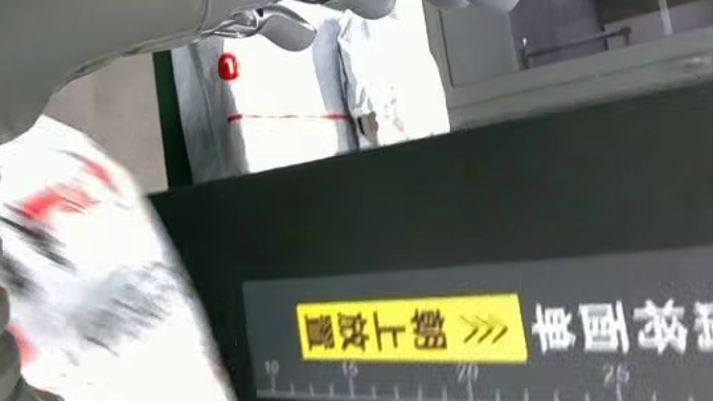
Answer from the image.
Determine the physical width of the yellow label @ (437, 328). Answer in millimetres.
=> 23 mm
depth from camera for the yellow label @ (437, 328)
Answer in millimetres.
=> 203 mm
